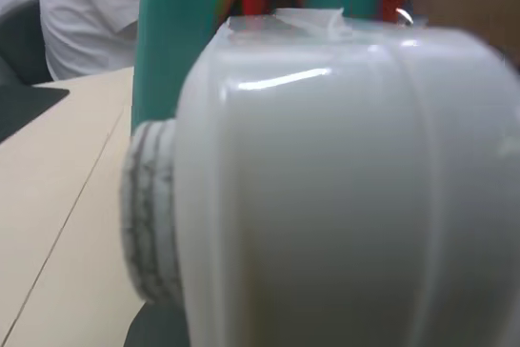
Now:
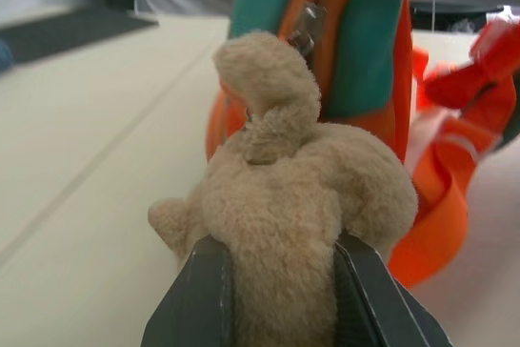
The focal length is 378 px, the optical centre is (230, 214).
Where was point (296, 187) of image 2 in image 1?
out of view
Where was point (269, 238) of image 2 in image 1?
out of view
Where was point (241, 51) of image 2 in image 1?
moved
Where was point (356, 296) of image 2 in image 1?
on the gripper
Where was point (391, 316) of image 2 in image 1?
on the gripper
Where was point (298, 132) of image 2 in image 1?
out of view
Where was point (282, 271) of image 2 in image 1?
out of view
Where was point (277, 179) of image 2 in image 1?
out of view
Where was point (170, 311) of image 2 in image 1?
on the gripper
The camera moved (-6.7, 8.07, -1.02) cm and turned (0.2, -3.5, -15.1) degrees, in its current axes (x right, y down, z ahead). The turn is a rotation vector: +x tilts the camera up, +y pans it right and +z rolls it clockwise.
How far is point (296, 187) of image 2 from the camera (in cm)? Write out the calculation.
In image 1: out of view, so can't triangulate
Estimated depth ≈ 8.6 cm
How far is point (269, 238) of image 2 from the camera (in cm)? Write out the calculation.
In image 1: out of view, so can't triangulate
Estimated depth ≈ 7.7 cm
